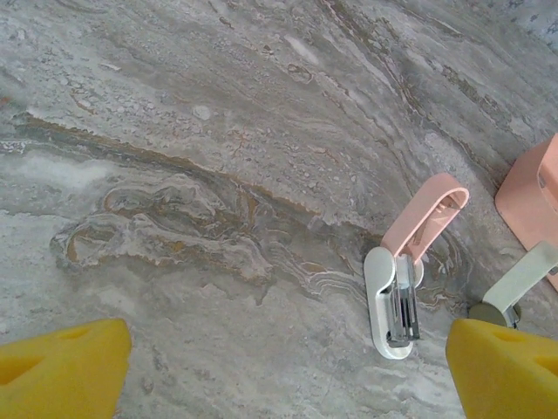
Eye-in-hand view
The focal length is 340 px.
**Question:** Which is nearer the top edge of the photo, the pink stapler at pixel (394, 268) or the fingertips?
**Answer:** the pink stapler at pixel (394, 268)

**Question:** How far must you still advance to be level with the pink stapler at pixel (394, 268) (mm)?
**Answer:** 99 millimeters

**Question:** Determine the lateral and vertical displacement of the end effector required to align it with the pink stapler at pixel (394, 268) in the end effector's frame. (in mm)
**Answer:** right by 63 millimeters, then down by 46 millimeters

